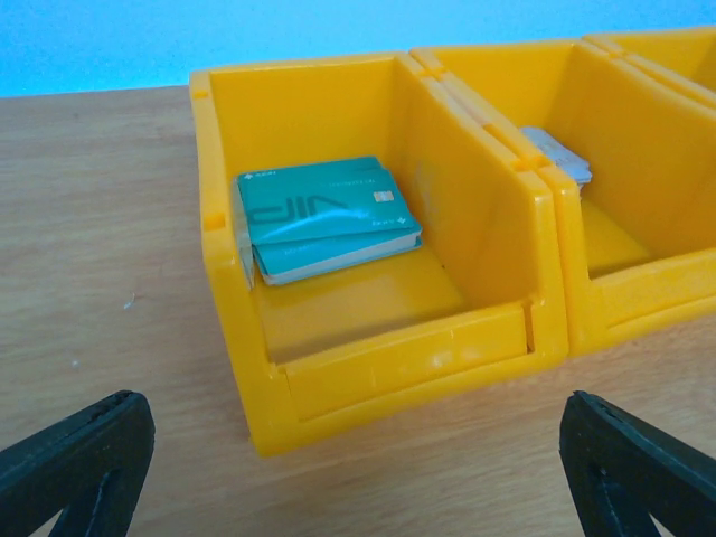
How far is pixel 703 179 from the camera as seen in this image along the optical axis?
0.692 ft

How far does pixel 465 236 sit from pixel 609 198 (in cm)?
12.4

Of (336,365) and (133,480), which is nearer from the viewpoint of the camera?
(133,480)

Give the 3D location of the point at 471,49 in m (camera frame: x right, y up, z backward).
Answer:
(0.068, 0.125, -0.253)

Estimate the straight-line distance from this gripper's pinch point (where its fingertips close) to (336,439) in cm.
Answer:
8.3

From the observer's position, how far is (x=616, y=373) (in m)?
0.20

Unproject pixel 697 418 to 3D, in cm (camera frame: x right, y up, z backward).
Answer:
(14.4, -6.4, -18.2)

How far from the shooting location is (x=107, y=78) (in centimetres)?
39.4

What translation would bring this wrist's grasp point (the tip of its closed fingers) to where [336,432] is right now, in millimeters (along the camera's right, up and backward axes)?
(-7, -21, -49)

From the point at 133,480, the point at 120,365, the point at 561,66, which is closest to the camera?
the point at 133,480

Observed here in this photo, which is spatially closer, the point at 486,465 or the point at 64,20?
the point at 486,465

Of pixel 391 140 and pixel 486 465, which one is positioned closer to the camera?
pixel 486 465

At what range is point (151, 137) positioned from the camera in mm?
323

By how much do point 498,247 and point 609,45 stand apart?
17.7cm

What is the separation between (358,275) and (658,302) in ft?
0.43

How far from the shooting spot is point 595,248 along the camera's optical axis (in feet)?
0.82

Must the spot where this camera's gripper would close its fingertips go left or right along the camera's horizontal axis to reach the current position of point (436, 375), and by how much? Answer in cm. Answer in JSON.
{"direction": "right", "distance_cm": 2.7}

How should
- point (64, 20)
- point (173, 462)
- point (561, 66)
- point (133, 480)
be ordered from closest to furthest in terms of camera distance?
point (133, 480) → point (173, 462) → point (561, 66) → point (64, 20)

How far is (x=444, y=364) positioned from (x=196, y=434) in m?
0.10

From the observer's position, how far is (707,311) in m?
0.18

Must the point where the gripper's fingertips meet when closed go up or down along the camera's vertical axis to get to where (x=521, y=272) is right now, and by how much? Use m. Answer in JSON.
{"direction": "up", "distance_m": 0.031}

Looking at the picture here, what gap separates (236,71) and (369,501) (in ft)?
0.68

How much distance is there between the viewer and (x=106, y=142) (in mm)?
315

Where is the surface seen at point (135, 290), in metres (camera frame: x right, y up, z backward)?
(-0.110, -0.013, -0.220)

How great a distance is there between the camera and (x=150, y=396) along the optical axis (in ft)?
0.59

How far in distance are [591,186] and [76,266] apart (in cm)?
30.5

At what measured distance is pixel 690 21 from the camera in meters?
0.49
